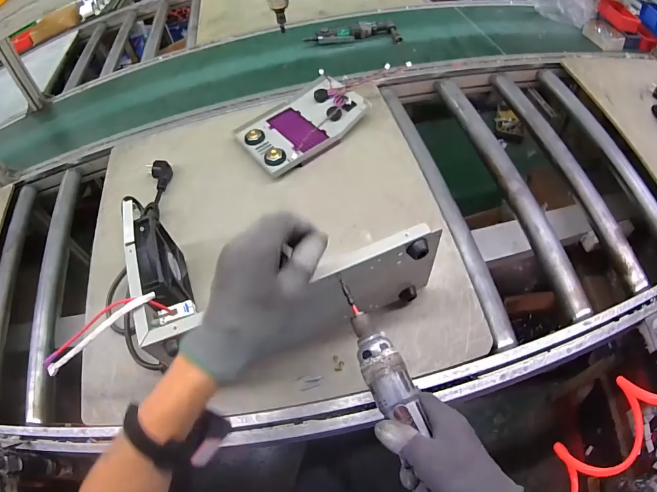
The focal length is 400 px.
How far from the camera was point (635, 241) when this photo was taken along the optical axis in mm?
1125

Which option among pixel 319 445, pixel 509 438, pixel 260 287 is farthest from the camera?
pixel 509 438

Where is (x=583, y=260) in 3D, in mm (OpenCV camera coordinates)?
(801, 49, 1060)

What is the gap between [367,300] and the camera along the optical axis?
1.726 ft

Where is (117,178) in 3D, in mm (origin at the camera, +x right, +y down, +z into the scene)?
(-421, -135, 710)

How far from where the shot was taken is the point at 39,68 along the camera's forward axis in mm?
1153

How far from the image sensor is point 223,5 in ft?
3.67

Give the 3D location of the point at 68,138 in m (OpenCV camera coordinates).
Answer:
(-0.736, -0.304, 0.927)

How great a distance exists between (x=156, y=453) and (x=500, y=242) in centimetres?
80.4

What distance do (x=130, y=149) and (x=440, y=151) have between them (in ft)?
4.84

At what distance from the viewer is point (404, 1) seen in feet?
3.47

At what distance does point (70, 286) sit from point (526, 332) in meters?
1.43

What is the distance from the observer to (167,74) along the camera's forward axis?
96.3cm

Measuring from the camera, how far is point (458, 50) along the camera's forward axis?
34.22 inches

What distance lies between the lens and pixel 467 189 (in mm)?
1904

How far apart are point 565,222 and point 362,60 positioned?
0.63 metres

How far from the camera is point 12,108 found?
3.362 ft

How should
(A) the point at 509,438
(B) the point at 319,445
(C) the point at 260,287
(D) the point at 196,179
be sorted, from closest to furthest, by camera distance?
(C) the point at 260,287 < (B) the point at 319,445 < (D) the point at 196,179 < (A) the point at 509,438

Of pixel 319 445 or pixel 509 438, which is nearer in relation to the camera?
pixel 319 445

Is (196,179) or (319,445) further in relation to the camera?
(196,179)

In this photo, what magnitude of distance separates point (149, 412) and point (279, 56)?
870 millimetres

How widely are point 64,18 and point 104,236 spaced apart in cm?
136.1
